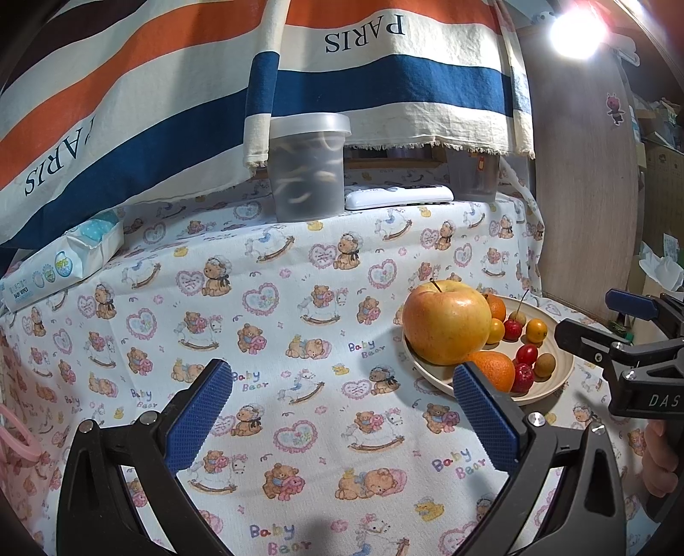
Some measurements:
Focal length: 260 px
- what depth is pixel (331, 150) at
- About 23.6 centimeters.
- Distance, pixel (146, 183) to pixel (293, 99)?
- Around 20.4 centimeters.
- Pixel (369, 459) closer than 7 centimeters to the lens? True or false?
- False.
